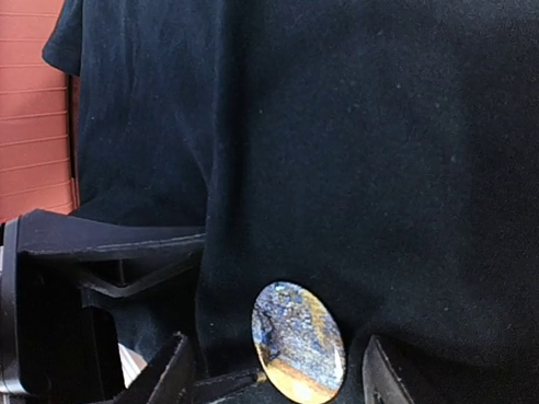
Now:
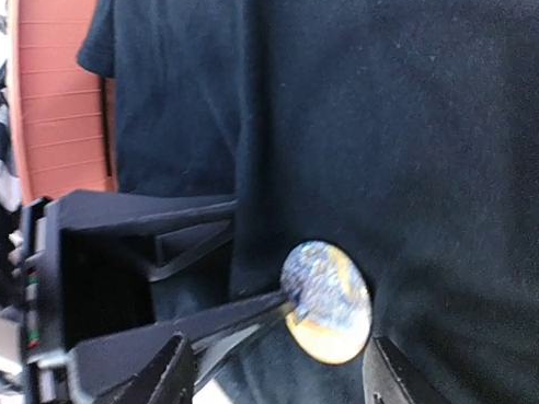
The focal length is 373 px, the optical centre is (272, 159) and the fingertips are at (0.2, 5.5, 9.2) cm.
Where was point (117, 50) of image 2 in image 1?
[84, 49]
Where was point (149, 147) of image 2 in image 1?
[111, 155]
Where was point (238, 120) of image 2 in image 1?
[211, 145]
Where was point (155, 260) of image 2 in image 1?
[117, 280]
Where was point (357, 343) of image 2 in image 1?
[330, 390]
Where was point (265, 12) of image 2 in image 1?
[245, 28]
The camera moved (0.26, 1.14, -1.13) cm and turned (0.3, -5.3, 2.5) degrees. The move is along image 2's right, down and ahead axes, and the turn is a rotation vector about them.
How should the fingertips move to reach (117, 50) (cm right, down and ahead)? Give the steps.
Same point in image 1: (84, 49)
Lens distortion: too large to triangulate
Depth ≈ 25.0 cm
Right of the camera ≈ -11.4 cm
Down from the camera ≈ -8.0 cm
From the fingertips = (right, down, depth) - fingertips = (-11.4, -8.0, 25.0) - (0.2, 5.5, 9.2) = (-11.6, -13.5, 15.8) cm
Would closing now pinch that exact spot? no
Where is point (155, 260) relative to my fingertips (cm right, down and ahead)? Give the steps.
Same point in image 1: (117, 280)
Lens distortion: too large to triangulate
Depth ≈ 16.6 cm
Right of the camera ≈ -5.6 cm
Down from the camera ≈ 4.7 cm
From the fingertips = (right, down, depth) - fingertips = (-5.6, 4.7, 16.6) - (0.2, 5.5, 9.2) = (-5.8, -0.8, 7.4) cm
Would closing now pinch that exact spot? no
